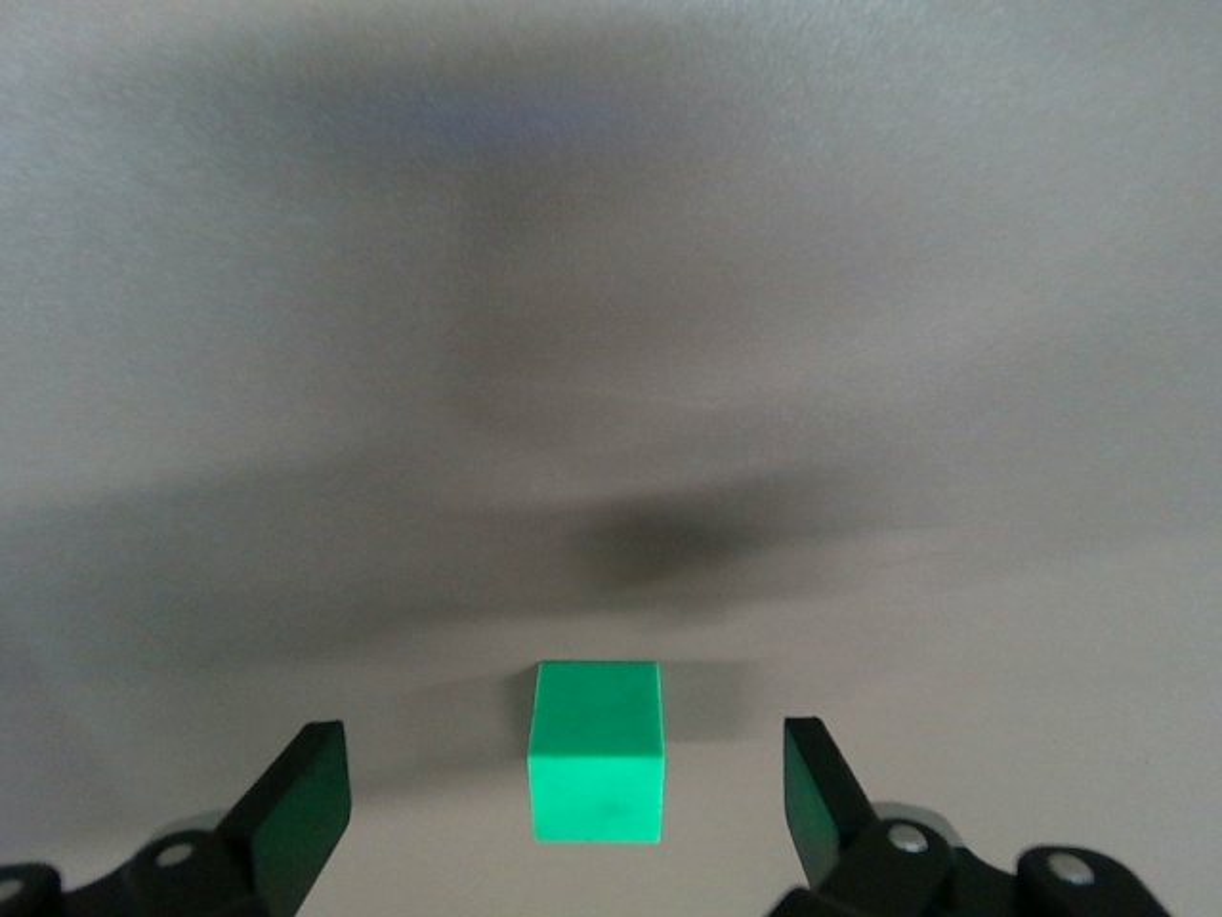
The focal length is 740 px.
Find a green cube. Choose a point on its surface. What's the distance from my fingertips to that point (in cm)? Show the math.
Where the fingertips would meet: pixel (567, 730), depth ~ 16.4 cm
Green cube: pixel (596, 759), depth ~ 19.5 cm
Ahead = object depth - fingertip depth = 19.5 - 16.4 = 3.1 cm
Right of the fingertips ~ 0.6 cm
Down from the fingertips ~ 1.9 cm
Distance = sqrt(ahead**2 + right**2 + down**2) = sqrt(3.1**2 + 0.6**2 + 1.9**2) = 3.7 cm
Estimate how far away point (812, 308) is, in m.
0.171
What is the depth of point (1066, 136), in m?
0.152
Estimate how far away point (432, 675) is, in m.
0.227
